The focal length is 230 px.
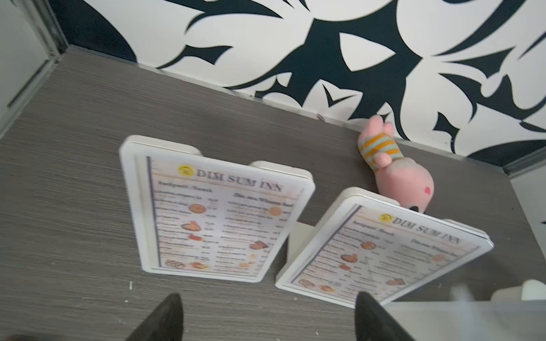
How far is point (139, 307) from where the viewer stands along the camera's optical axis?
298 millimetres

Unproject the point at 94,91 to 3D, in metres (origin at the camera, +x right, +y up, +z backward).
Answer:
(-0.331, 0.138, -0.424)

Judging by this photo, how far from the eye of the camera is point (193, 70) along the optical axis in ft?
1.69

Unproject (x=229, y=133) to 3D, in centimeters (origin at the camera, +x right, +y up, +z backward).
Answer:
(-8.7, 6.9, -46.9)

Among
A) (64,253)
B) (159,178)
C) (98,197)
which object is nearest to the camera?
(159,178)

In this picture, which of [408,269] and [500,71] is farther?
[500,71]

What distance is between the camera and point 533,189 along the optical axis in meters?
0.68

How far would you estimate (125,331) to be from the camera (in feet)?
0.93

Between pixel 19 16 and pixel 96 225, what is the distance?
1.261 ft

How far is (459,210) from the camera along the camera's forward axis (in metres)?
0.56

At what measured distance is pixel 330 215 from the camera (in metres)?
0.24

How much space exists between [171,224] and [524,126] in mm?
825

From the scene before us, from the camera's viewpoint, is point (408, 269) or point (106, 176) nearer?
point (408, 269)

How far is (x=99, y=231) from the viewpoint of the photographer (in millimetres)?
323

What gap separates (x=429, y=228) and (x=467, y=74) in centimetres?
42.1

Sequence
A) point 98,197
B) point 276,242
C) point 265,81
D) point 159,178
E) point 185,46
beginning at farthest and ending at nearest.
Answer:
1. point 265,81
2. point 185,46
3. point 98,197
4. point 276,242
5. point 159,178

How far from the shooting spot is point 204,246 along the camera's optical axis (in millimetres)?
281

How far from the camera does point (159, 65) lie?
1.672ft

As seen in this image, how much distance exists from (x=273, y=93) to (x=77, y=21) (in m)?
0.41

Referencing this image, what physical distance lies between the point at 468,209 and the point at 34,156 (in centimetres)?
86.3

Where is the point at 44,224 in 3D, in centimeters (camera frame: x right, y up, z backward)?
(-31.4, -7.0, -30.8)

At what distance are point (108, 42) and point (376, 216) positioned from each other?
575 millimetres
